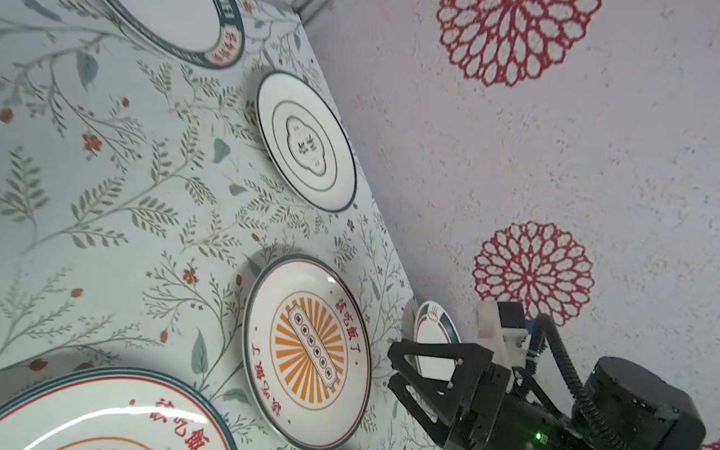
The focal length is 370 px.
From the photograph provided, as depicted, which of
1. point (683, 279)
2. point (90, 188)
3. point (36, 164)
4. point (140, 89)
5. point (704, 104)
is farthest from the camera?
point (683, 279)

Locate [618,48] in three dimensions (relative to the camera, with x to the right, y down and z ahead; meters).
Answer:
(0.328, -0.207, 0.506)

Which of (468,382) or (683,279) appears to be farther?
(683,279)

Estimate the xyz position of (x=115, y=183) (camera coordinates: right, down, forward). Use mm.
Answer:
(-184, -28, 273)

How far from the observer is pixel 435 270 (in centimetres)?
66.4

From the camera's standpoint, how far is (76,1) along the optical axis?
0.303 m

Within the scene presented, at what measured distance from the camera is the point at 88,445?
19.6 centimetres

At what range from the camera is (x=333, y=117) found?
0.556m

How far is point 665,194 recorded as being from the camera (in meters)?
0.509

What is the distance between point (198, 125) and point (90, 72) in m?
0.091

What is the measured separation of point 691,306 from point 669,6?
0.358 m

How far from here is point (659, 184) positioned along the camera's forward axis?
50.9cm

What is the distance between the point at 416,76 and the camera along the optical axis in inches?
24.45

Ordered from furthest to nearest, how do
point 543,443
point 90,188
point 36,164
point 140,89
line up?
point 140,89, point 543,443, point 90,188, point 36,164

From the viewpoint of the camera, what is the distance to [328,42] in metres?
0.674

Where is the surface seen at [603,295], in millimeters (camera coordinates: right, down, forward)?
(364, 101, 558)

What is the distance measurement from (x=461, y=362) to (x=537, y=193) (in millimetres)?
354

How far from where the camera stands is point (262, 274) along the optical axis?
334 mm

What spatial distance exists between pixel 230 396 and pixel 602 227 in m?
0.538

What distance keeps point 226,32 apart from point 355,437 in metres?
0.447

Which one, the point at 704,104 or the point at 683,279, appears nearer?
the point at 704,104

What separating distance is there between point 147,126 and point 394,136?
16.52 inches
